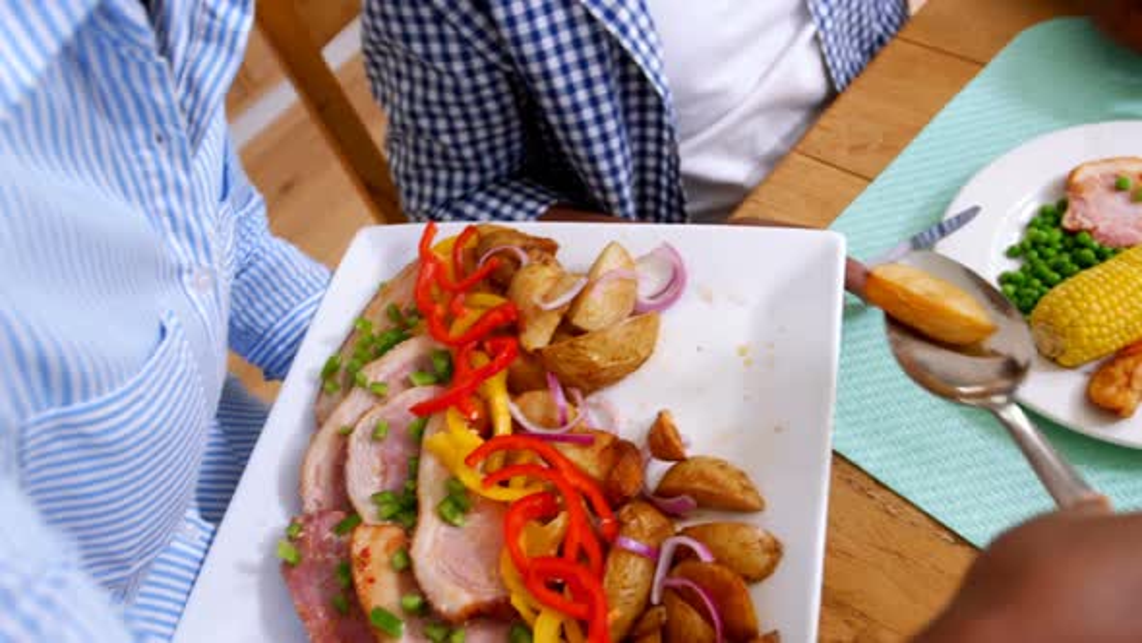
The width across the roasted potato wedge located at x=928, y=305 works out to 0.03 m.
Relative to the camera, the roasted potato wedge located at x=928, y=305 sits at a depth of 0.59 m.
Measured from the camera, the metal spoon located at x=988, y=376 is 0.58 m away.
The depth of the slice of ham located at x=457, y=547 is 0.59 m.
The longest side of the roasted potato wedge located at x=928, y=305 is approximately 0.07 m.
